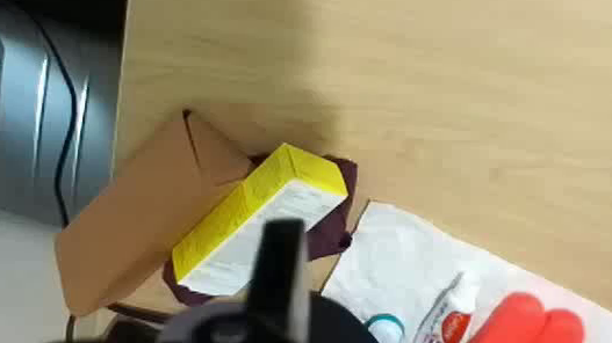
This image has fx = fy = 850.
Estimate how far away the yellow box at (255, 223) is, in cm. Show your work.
Physical size ≈ 13.7 cm
Edge pixels: (188, 286), (326, 159)
Size in pixels = √((326 − 188)² + (286 − 159)²) = 188 px
Depth = focal length × physical size / size in pixels = 850 × 13.7 / 188 = 61.9 cm
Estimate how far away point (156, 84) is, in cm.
59.7
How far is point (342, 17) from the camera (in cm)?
56.7
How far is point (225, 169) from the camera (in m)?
0.588
